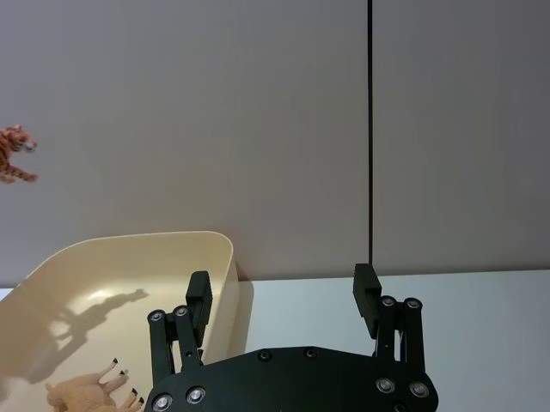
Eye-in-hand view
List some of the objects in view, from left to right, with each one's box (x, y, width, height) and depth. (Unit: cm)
beige plastic bin: [0, 232, 239, 180]; 44.1 cm
tan toy animal: [46, 359, 98, 53]; 31.3 cm

